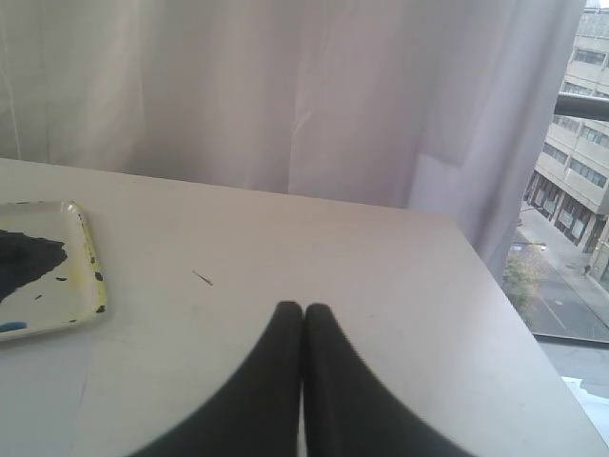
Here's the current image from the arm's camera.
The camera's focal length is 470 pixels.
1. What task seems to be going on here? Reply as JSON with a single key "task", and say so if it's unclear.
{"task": "unclear; the gripper is over a mostly bare tabletop and isn't clearly handling anything"}
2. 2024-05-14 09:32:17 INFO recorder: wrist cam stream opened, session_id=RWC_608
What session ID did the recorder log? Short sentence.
The logged session ID is RWC_608.
3. What depth does the camera see the tray near [88, 285] at?
about 18.4 inches
4. What distance is point [398, 236] from the camera at?
about 25.9 inches
5. Which has more distance from the camera: point [533, 272] or point [399, 236]?
point [533, 272]
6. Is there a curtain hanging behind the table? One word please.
Yes
7. Work out how far the white curtain near [286, 96] is from the camera's viewpoint.
about 29.4 inches
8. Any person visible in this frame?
No, there's nobody in view.
